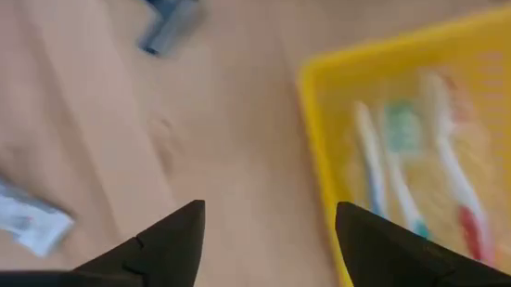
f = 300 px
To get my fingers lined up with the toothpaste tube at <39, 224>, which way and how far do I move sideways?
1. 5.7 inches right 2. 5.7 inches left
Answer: 2.
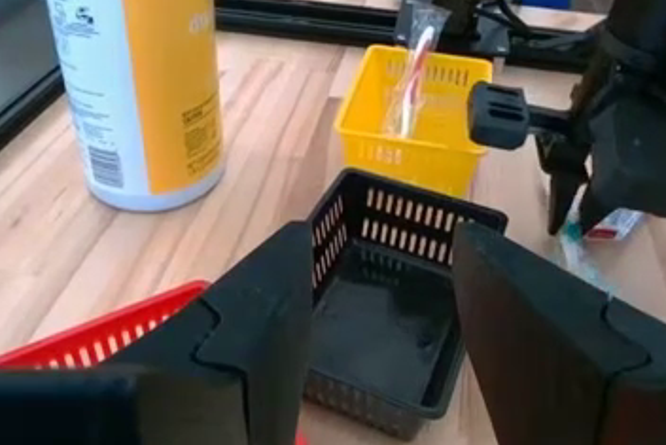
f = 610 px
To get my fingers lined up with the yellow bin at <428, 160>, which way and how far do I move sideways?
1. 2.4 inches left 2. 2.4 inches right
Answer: 2.
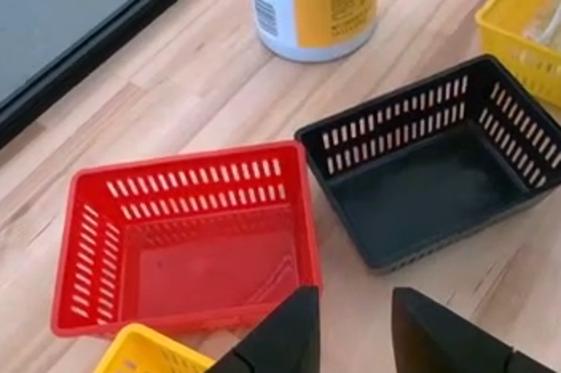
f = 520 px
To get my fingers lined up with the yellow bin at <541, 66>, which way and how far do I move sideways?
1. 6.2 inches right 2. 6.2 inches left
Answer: 1.
